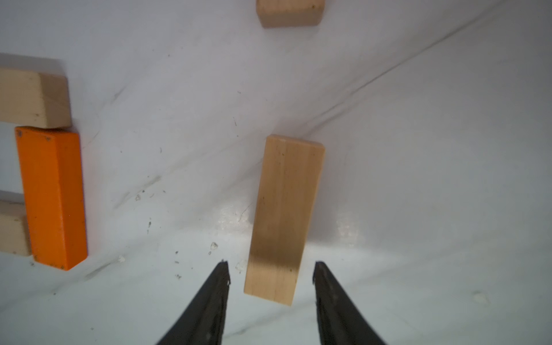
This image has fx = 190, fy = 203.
the orange block seen at 49,149 horizontal offset from tool tip ... 12.5 centimetres to the left
the plain wooden block seen at 49,104 side relative to gripper (left/right) ... left
TCP advance needed to reach the plain wooden block seen at 49,104 ... 4.4 centimetres
jaw tips to the orange block seen at 49,149 forward along the gripper's axis ... 3.7 centimetres
vertical aim offset for the plain wooden block seen at 49,104, gripper frame ... 6.8 centimetres up
Image up/down needed from the gripper axis for the orange block seen at 49,149 ... up
